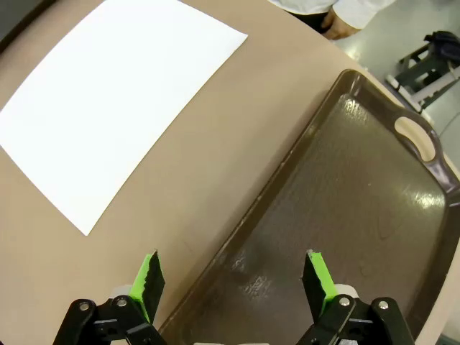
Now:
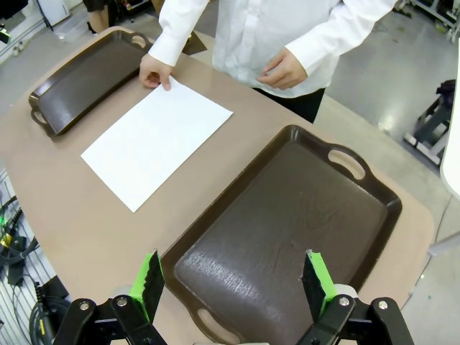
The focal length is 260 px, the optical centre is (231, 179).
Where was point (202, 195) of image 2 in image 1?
[212, 195]
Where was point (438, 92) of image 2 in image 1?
[426, 39]
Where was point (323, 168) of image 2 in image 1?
[389, 142]
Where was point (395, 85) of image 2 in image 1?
[377, 23]
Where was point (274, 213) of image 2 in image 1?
[336, 221]
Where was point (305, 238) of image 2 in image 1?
[376, 255]
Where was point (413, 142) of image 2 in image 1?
[395, 85]
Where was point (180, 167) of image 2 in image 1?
[164, 138]
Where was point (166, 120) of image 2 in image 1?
[129, 48]
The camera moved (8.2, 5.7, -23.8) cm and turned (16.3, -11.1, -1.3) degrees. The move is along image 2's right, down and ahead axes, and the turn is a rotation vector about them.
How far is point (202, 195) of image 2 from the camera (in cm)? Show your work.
Match in image 1: (212, 195)
Lens distortion: small
Corrected for the turn = (212, 195) rotated by (-16.3, 11.1, 1.3) degrees = (262, 273)
Shift in y = 273 - 195 = 78 px
Pixels from centre = 273 - 179 = 94 px
Depth = (focal length * move down - pixels from centre * move ahead) / shift = (260 * 5.7 - 94 * (-23.8)) / 78 = (1482 - (-2237.2)) / 78 = 3719.2 / 78 = 47.7 cm
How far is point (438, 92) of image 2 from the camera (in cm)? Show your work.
Match in image 1: (426, 39)
Lens distortion: too large to triangulate
Depth ≈ 135.2 cm
